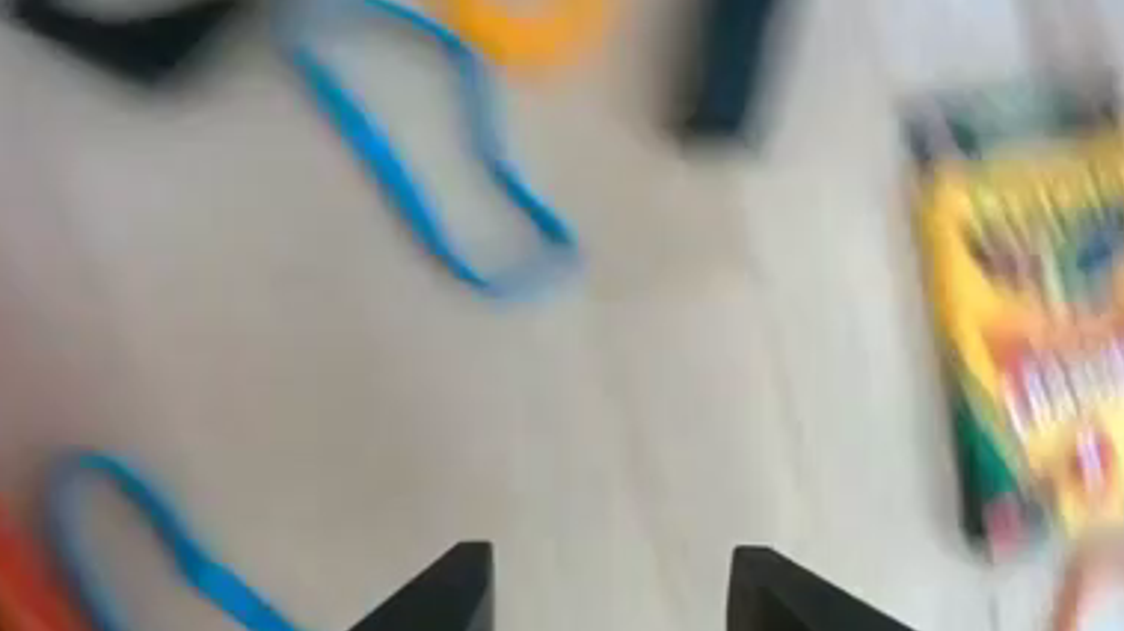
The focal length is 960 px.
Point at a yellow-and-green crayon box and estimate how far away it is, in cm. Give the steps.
Position in the image: (1036, 191)
Edges: (1020, 87), (1083, 530)
Apparent size = sqrt((1083 - 1020)^2 + (530 - 87)^2) = 447 px
True size: about 11.8 cm
Distance from the camera = focal length * true size / apparent size = 960 * 11.8 / 447 = 25.3 cm
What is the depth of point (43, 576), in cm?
18.4
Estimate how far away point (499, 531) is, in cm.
21.3
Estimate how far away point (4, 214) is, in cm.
17.8
